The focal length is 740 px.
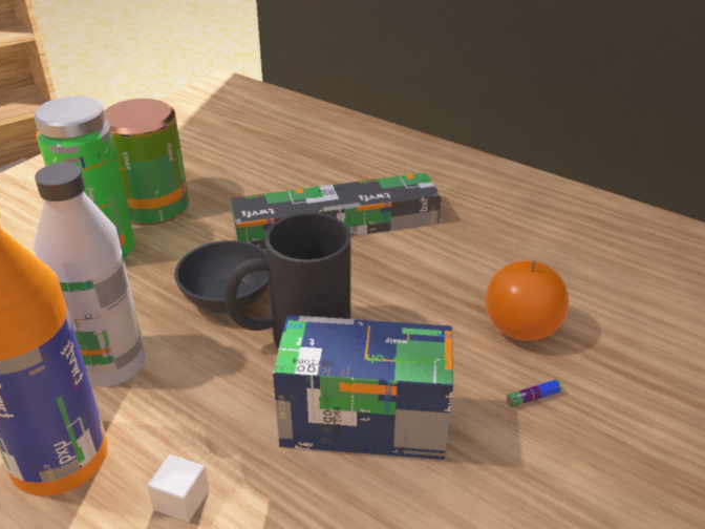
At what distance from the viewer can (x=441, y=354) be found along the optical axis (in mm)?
506

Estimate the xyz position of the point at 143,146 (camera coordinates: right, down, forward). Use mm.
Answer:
(-200, -113, 707)

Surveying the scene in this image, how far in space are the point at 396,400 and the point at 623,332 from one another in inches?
9.86

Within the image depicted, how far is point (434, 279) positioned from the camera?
2.279ft

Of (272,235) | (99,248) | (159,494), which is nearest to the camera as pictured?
(159,494)

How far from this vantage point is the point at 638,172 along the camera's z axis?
888 mm

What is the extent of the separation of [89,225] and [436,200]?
35.8cm

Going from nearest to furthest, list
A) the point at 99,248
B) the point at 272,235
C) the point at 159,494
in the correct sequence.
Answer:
the point at 159,494, the point at 99,248, the point at 272,235

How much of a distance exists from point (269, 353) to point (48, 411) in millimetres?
195

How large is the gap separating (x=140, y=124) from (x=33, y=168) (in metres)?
0.23

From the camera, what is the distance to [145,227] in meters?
0.76

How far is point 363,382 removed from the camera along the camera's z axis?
490mm

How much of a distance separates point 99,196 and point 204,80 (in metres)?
0.44

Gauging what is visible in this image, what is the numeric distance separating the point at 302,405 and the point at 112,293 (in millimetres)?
164

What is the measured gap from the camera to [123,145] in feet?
2.31

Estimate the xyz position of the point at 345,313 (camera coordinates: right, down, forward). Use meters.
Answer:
(-0.006, 0.039, 0.598)

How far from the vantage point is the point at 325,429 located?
522 millimetres

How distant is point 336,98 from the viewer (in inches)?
43.74

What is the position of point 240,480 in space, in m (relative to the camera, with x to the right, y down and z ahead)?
(-0.078, 0.150, 0.517)

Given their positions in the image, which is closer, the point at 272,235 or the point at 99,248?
the point at 99,248

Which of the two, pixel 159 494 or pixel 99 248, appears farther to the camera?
pixel 99 248

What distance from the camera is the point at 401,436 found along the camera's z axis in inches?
20.42
